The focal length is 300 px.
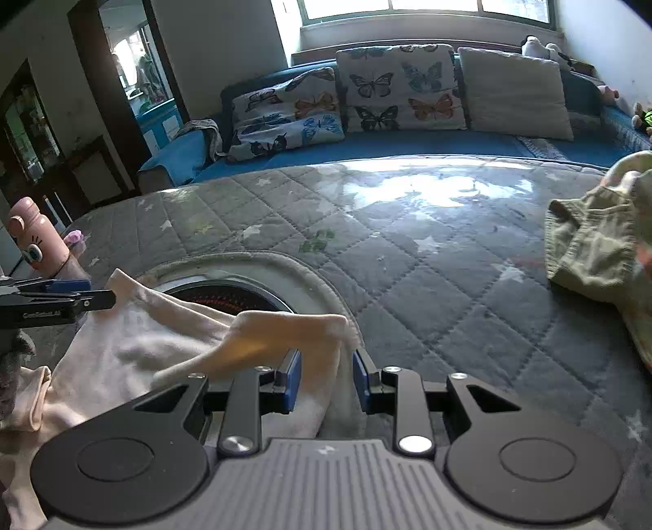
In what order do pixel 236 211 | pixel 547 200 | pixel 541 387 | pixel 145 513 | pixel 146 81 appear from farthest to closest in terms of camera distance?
1. pixel 146 81
2. pixel 236 211
3. pixel 547 200
4. pixel 541 387
5. pixel 145 513

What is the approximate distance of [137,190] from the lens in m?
2.193

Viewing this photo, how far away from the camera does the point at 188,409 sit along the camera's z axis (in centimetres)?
6.8

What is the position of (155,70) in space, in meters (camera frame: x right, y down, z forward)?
(-2.154, -2.689, 2.664)

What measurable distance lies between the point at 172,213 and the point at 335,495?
0.435 metres

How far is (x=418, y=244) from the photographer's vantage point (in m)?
0.245

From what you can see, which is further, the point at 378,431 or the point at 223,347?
the point at 223,347

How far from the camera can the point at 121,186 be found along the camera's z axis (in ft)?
7.107

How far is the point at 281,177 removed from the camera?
386 millimetres

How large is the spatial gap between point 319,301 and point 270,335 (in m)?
0.051

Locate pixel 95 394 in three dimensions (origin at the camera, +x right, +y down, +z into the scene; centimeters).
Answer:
(-20.0, 9.6, 19.4)

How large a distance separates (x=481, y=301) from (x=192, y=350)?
0.703 feet

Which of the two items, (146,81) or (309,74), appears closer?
(309,74)

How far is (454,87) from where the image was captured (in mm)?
1152

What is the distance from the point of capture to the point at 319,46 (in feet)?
5.646

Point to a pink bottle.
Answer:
[35,237]

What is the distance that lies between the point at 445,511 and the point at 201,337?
0.715 ft

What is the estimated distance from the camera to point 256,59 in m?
1.400
